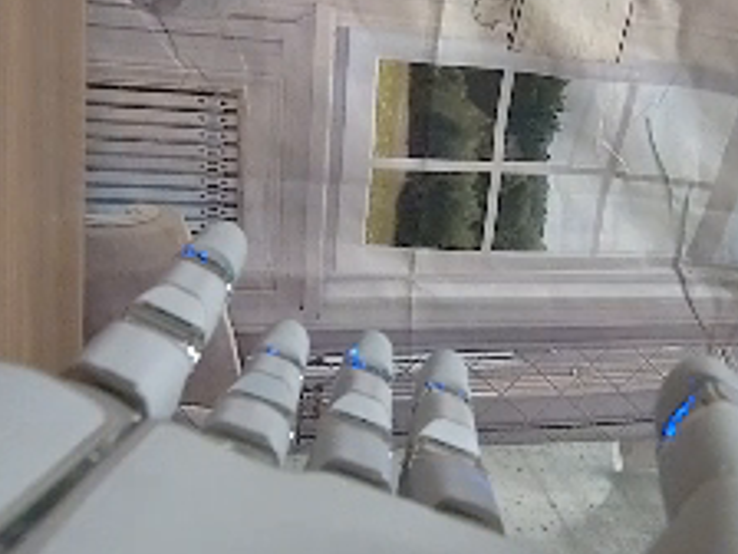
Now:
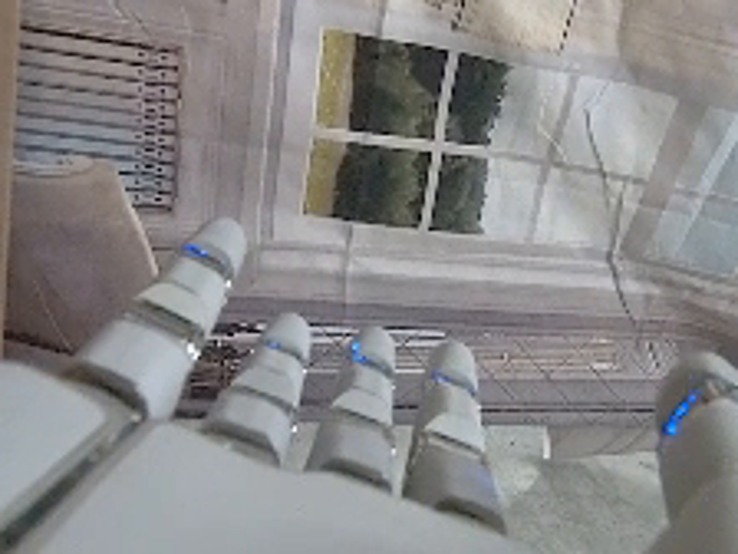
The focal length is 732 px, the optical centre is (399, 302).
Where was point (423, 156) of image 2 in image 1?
[482, 177]
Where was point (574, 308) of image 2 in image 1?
[642, 318]
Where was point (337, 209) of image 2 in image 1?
[399, 237]
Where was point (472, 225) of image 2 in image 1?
[535, 242]
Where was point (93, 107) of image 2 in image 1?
[158, 156]
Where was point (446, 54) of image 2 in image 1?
[501, 74]
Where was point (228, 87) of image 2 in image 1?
[287, 125]
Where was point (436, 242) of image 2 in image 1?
[499, 262]
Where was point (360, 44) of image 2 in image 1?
[415, 71]
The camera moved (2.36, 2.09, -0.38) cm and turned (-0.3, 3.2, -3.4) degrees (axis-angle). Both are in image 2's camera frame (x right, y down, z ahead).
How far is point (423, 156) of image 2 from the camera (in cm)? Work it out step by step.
Match in image 1: (482, 177)
Lens distortion: small, but non-square pixels can throw off triangulation
Depth by eye: about 72.6 cm
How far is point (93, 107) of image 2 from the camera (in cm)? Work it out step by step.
Match in image 1: (158, 156)
Lens distortion: small, but non-square pixels can throw off triangulation
Depth by eye: about 63.9 cm
